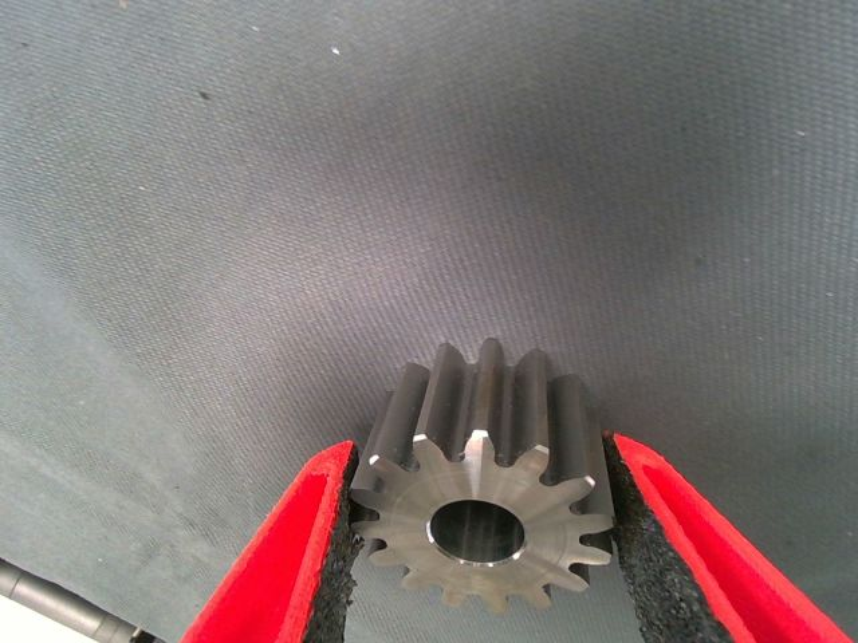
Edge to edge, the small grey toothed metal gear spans 4.0 centimetres.
